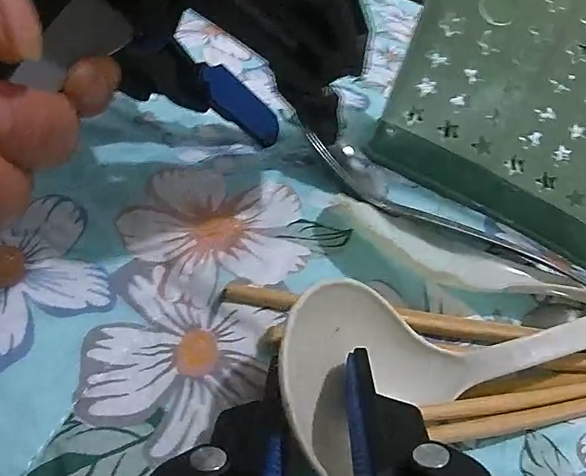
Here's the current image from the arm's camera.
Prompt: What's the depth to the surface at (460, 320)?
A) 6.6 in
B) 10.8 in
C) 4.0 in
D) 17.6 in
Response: A

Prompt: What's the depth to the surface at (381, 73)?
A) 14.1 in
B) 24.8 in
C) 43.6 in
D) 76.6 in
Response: A

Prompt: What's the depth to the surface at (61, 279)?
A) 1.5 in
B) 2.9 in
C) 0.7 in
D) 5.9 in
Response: D

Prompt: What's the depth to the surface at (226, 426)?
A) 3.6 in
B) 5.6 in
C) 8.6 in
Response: A

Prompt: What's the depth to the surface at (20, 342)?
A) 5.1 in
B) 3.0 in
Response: A

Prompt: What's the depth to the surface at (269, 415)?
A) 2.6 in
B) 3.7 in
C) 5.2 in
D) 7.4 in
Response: B

